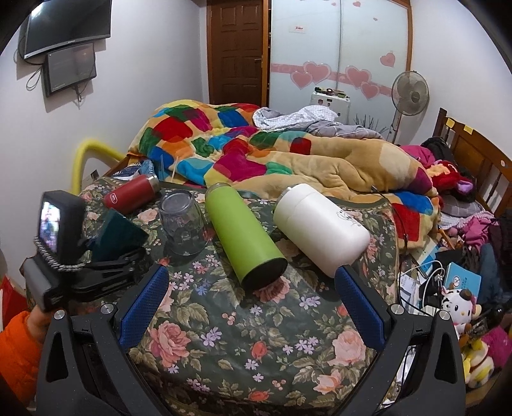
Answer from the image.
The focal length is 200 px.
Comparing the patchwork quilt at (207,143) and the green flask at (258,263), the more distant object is the patchwork quilt.
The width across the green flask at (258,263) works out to 5.9cm.
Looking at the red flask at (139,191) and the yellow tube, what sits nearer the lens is the red flask.
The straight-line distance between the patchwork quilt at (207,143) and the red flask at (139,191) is 50.7cm.
